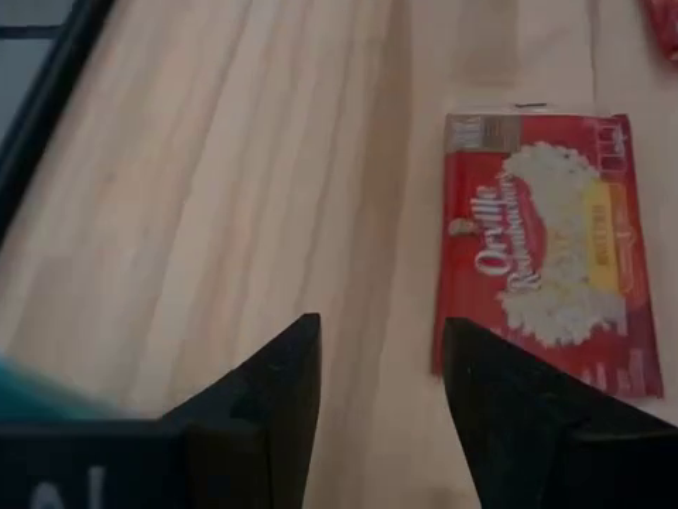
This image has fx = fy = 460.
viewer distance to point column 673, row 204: 0.246 m
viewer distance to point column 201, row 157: 0.322 m
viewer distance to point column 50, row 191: 0.336 m
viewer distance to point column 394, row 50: 0.328 m
